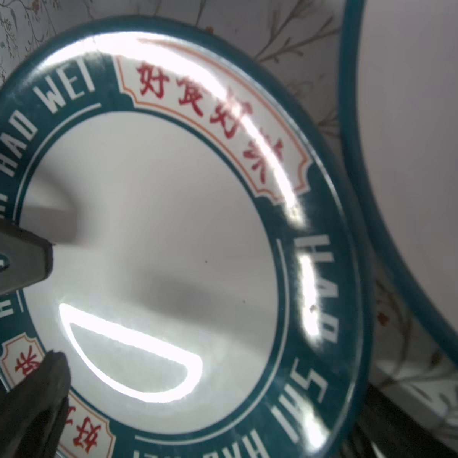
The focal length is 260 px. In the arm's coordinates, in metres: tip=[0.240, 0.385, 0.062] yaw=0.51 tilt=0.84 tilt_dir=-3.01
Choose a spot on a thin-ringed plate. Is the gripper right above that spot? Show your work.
Thin-ringed plate: pixel (149, 153)
Where the gripper would land: (212, 355)
Error right in the picture ≈ -0.025 m
Error up in the picture ≈ 0.074 m
Picture right, in the arm's axes = (cos(yaw), sin(yaw)) = (cos(0.51), sin(0.51)) = (0.873, 0.488)
Picture up, in the arm's axes = (-sin(yaw), cos(yaw)) = (-0.488, 0.873)
Move = error right × picture right + error up × picture up = -0.025 × (0.873, 0.488) + 0.074 × (-0.488, 0.873) = (-0.058, 0.052) m
New position = tip + move = (0.240, 0.385) + (-0.058, 0.052) = (0.182, 0.437) m
Length of the move = √((-0.058)² + 0.052²) = 0.078 m
Lined up (within 0.02 m)? 0.078 ≥ 0.02, so no
